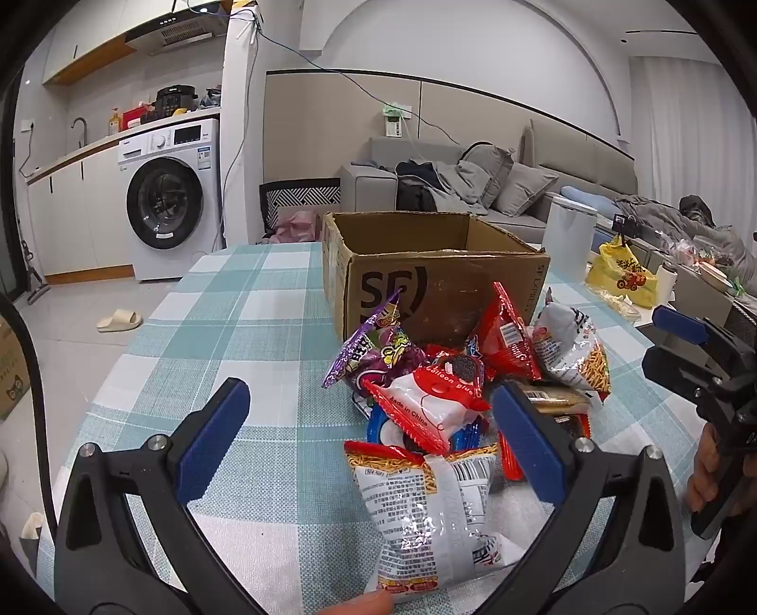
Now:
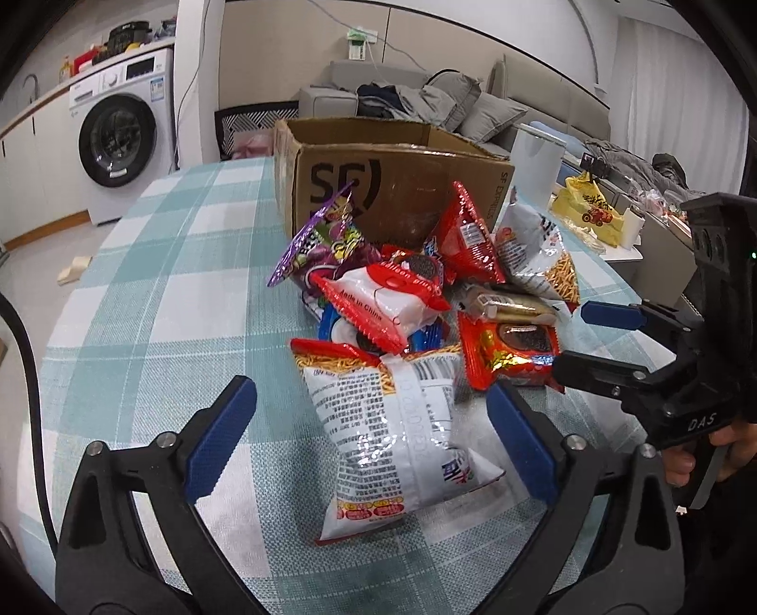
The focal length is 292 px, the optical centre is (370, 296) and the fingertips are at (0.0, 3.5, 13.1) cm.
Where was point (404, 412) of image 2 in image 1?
[444, 509]
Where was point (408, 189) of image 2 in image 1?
[451, 292]
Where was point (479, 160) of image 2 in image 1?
[518, 257]
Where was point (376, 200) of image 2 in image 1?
[422, 304]
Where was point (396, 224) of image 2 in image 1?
[440, 323]
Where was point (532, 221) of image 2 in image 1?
[567, 318]
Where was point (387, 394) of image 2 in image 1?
[430, 493]
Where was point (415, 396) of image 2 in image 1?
[454, 495]
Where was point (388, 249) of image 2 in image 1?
[432, 350]
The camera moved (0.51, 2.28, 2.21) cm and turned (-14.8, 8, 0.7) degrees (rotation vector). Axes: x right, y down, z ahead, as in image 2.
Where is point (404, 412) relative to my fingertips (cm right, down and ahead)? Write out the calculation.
Same point in image 1: (444, 509)
Lens distortion: too large to triangulate
Depth ≈ 12.7 cm
Right of the camera ≈ 1.6 cm
Down from the camera ≈ 5.4 cm
Offset = (right, down, depth) - fingertips = (1.6, 5.4, 12.7) - (0.0, 3.5, 13.1) = (1.6, 1.9, -0.4) cm
Is that point where the fingertips would close? maybe
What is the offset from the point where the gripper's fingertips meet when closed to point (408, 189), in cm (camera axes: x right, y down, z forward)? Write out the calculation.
Same point in image 1: (451, 292)
Lens distortion: too large to triangulate
Depth ≈ 26.9 cm
Right of the camera ≈ 3.6 cm
Down from the camera ≈ -10.4 cm
Offset = (right, down, depth) - fingertips = (3.6, -10.4, 26.9) - (0.0, 3.5, 13.1) = (3.6, -13.9, 13.8) cm
Is that point where the fingertips would close? no
